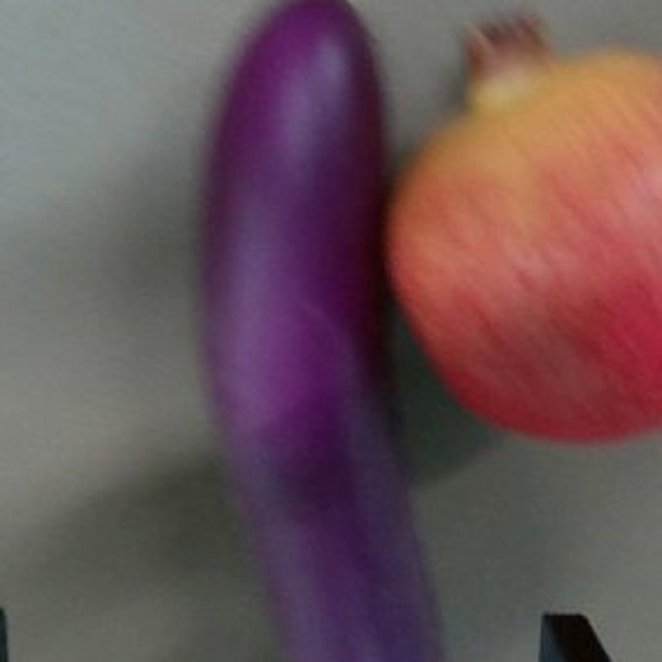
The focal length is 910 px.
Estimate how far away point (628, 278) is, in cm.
15.5
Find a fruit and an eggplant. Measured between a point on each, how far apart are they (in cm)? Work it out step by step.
Fruit: at (590, 245), depth ≈ 15.5 cm
Eggplant: at (315, 399), depth ≈ 17.9 cm
Gap in the image plane ≈ 5.6 cm
Depth gap = 17.9 − 15.5 = 2.4 cm
Distance = √(gap in the image plane² + depth gap²) = √(5.6² + 2.4²) = 6.1 cm
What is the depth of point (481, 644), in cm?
23.8
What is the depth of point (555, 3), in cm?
21.1
